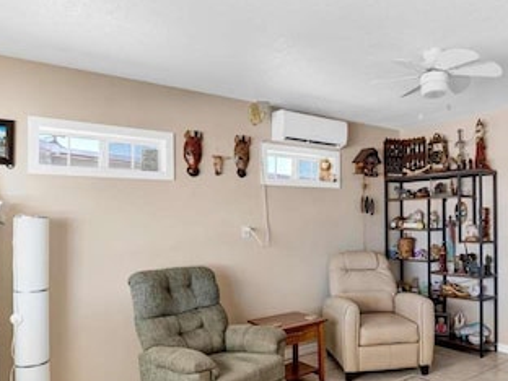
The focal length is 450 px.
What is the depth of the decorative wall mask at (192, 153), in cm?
374.8
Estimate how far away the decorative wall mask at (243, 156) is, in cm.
406.2
